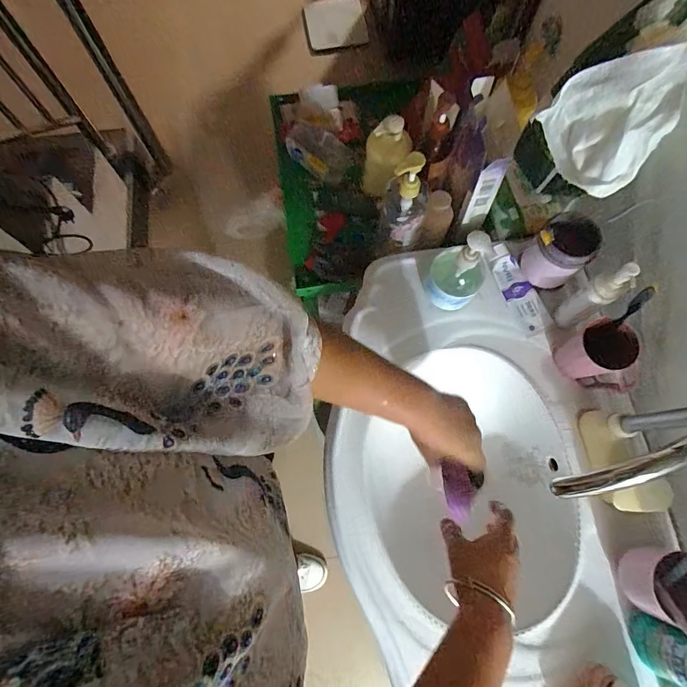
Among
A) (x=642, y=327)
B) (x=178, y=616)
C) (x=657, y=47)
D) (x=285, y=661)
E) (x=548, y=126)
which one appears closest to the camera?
(x=178, y=616)

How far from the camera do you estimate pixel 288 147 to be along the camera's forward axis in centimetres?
89.1

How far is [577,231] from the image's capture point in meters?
0.609

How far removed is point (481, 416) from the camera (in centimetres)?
75.2

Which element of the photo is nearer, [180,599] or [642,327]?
[180,599]

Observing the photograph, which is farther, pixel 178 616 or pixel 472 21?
pixel 472 21

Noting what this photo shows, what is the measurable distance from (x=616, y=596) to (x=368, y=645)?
2.152 ft

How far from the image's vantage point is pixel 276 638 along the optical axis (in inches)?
12.84

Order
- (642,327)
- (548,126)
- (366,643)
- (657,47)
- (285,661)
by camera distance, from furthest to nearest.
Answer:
(366,643), (642,327), (548,126), (657,47), (285,661)

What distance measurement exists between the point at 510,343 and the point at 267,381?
1.562 feet

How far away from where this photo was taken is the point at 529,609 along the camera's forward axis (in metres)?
0.596

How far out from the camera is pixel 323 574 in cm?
118.6

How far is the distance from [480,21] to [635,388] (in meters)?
0.771

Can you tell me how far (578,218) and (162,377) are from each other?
0.612m

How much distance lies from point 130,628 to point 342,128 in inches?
37.88

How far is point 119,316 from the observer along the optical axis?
266 mm

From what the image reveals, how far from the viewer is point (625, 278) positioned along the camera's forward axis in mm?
552

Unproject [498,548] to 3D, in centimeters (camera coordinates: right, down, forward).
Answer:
(16.2, 21.4, 43.6)

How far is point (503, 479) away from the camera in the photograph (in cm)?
74.9

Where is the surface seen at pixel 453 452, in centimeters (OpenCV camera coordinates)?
(12.6, 12.4, 47.7)

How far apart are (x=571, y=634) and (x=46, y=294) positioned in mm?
725

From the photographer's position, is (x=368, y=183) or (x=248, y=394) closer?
(x=248, y=394)

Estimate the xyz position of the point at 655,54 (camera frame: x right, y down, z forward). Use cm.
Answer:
(30.2, -28.0, 40.3)
